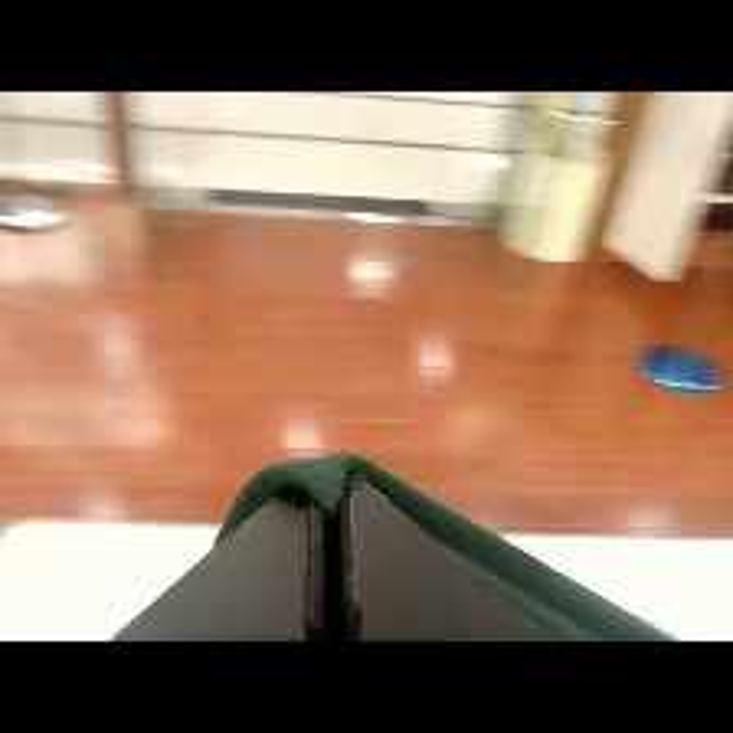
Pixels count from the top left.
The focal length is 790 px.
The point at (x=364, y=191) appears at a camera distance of 107 centimeters.
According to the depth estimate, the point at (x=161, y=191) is 105 centimeters from the camera.
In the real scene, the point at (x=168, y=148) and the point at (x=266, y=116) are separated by 14 centimeters, point to point.
